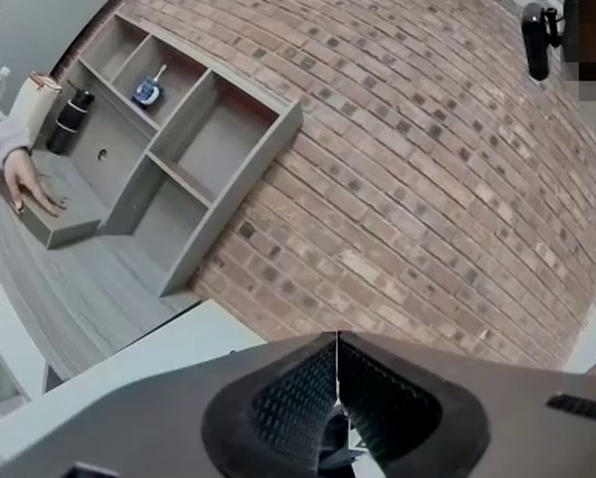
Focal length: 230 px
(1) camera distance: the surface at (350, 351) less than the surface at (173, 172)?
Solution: Yep
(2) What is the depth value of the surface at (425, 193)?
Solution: ~60.3 cm
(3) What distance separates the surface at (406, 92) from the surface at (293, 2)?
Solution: ~55.5 cm
